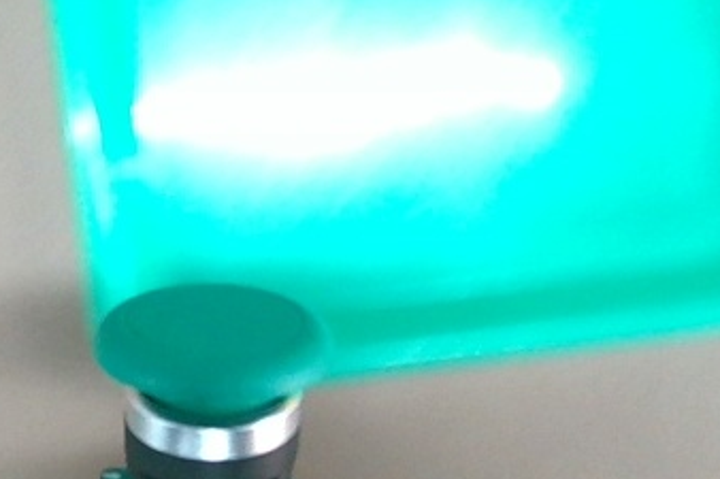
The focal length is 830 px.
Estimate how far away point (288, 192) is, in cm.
28.2
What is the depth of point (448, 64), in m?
0.280
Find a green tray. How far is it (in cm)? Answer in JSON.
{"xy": [467, 47], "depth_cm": 27.9}
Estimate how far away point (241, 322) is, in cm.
14.5
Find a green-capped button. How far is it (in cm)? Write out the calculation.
Location: (216, 352)
Endpoints: (96, 352), (324, 352)
Apparent size = 324 - 96 = 228 px
Real size ~ 3.8 cm
Distance from the camera = focal length * real size / apparent size = 830 * 3.8 / 228 = 13.8 cm
